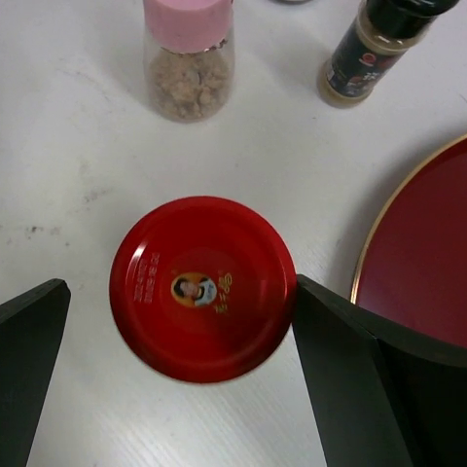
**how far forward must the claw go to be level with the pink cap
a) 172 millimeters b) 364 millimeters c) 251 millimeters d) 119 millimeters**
d) 119 millimeters

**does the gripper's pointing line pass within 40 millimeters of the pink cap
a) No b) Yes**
a) No

